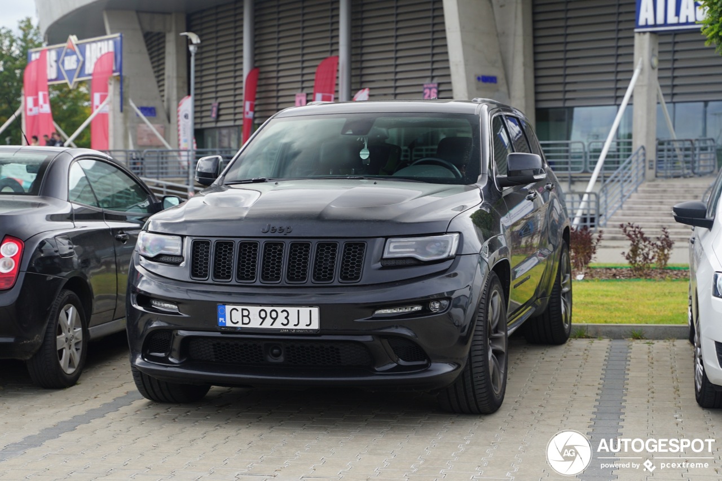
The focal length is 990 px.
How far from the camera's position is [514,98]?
105 feet

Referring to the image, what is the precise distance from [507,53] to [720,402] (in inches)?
1072

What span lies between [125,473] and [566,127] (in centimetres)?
2999

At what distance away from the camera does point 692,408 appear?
588 centimetres

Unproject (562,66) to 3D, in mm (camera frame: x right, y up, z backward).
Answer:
(6617, 5700, -32562)

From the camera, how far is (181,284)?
5.33 metres

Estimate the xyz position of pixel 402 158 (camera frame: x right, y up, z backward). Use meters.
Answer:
(0.27, 0.53, -6.39)

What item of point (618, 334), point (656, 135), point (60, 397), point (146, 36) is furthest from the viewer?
point (146, 36)

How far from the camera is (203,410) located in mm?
5902

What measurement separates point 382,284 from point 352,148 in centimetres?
166

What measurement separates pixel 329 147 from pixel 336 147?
0.16ft

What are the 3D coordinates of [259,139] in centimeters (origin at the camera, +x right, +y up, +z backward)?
(-71, 70, -688)

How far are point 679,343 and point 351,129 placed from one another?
3620 mm

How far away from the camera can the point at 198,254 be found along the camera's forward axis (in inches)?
211

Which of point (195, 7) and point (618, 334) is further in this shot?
point (195, 7)

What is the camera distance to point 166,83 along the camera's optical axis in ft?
155

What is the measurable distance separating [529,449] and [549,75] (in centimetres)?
2906

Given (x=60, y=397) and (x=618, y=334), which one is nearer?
(x=60, y=397)

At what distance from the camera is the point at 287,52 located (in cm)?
3994

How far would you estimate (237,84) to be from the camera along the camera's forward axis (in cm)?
4312

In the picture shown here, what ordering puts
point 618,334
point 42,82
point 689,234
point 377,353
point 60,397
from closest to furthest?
point 377,353, point 60,397, point 618,334, point 689,234, point 42,82

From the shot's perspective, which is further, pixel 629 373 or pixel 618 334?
pixel 618 334

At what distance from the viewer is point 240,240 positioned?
5.27 meters
